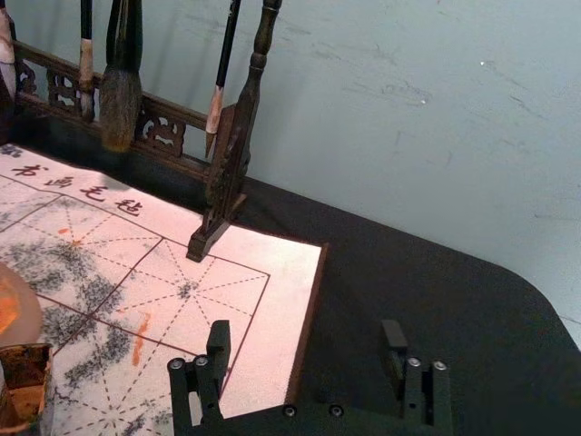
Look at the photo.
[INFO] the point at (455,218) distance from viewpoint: 42.2cm
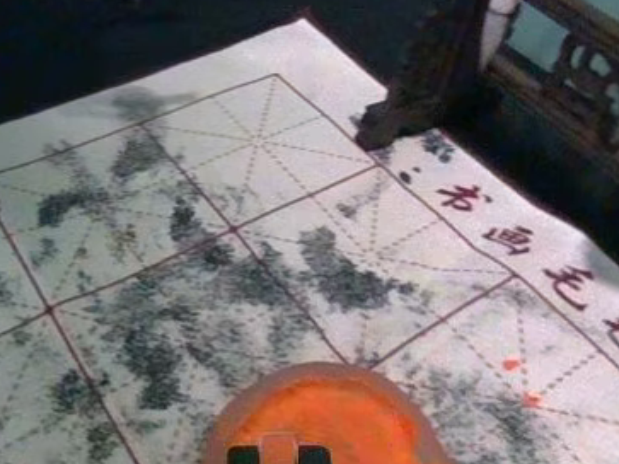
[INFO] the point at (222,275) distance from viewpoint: 31.5cm
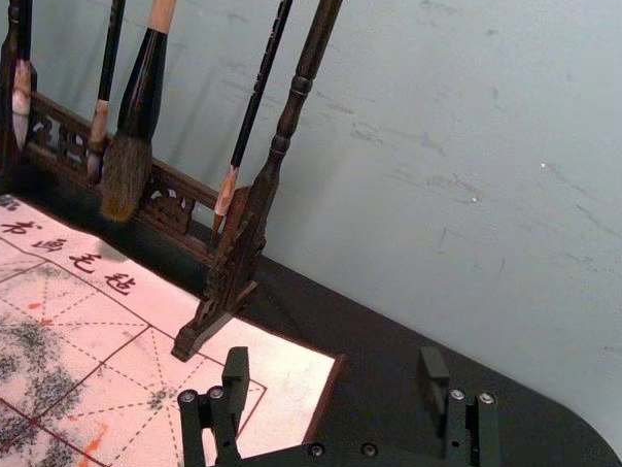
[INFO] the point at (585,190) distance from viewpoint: 33.7cm
